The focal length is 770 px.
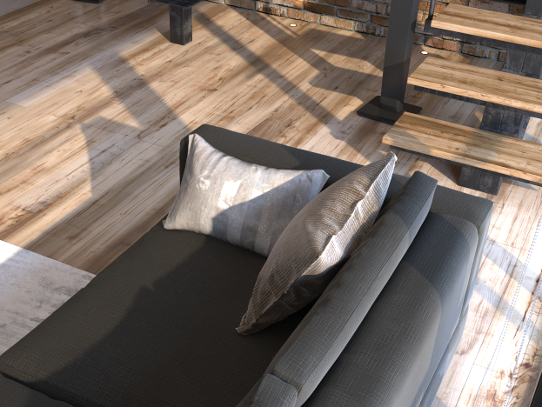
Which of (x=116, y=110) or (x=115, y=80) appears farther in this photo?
(x=115, y=80)

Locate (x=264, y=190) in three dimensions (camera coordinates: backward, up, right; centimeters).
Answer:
(-227, 4, -2)

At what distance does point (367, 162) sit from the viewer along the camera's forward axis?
3.64 m

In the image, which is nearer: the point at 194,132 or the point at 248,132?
the point at 194,132

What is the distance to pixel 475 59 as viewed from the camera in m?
4.81

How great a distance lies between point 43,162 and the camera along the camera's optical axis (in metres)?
3.51

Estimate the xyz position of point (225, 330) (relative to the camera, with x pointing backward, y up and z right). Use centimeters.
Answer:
(-203, -34, -12)

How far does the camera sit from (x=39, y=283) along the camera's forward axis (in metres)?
2.75

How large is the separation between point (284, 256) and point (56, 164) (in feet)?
6.20

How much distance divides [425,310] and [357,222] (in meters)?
0.30

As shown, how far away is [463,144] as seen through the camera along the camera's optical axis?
3.42 meters

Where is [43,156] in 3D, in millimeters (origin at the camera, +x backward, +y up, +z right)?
(-3552, 211, -1038)

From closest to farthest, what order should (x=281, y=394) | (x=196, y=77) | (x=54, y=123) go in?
(x=281, y=394) < (x=54, y=123) < (x=196, y=77)

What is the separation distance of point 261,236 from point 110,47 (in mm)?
2827

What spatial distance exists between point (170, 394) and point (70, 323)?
0.38 m

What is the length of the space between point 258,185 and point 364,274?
0.62m

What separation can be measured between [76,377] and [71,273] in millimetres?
975

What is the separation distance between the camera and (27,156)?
3.55 meters

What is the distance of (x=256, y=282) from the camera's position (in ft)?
6.68

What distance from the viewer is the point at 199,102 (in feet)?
13.5

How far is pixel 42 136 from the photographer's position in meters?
3.73

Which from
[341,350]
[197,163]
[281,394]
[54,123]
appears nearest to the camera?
[281,394]

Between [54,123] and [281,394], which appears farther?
[54,123]
